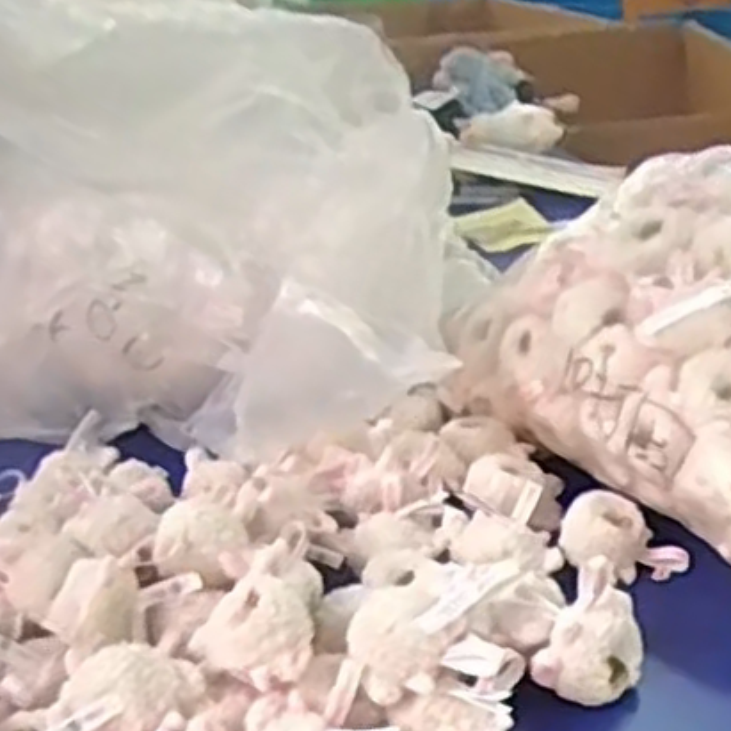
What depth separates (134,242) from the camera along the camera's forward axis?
34.98 inches

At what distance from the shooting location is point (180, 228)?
0.858 m

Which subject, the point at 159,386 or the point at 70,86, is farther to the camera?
the point at 159,386

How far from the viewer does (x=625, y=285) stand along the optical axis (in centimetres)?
75.5

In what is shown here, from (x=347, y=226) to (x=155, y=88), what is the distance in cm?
15.1

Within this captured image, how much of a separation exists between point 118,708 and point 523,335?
38.0 cm

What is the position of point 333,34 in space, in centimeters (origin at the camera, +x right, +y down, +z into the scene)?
(-2.1, -22.0, 81.9)

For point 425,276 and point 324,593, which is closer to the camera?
point 324,593

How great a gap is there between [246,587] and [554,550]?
20.9 cm

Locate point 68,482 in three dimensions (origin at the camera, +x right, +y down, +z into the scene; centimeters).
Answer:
(-19.0, 7.6, 76.7)

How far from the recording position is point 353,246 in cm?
75.8

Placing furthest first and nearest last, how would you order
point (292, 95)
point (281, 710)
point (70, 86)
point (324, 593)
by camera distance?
point (292, 95) > point (70, 86) > point (324, 593) > point (281, 710)

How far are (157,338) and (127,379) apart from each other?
3.9cm

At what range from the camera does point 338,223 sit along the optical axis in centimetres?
79.0

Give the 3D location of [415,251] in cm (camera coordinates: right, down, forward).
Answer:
(3.3, -7.3, 77.9)

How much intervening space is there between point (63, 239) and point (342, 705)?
0.473 metres

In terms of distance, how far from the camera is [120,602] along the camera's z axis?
0.618m

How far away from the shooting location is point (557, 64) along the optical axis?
2203 mm

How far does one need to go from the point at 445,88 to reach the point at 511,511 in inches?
36.78

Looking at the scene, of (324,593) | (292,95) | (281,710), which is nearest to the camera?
(281,710)

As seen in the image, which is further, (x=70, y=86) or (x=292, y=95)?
(x=292, y=95)

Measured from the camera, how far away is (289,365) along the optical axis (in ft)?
2.505

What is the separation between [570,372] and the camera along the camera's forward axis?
756 mm
